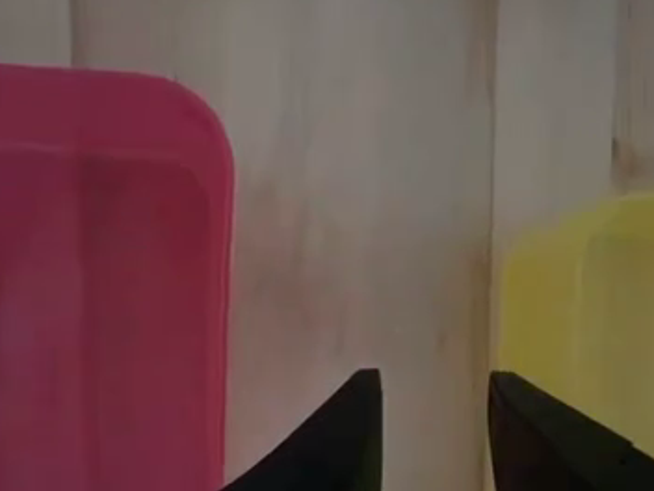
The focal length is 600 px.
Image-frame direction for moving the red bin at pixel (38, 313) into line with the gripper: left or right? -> right
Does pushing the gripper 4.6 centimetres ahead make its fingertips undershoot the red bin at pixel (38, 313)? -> yes
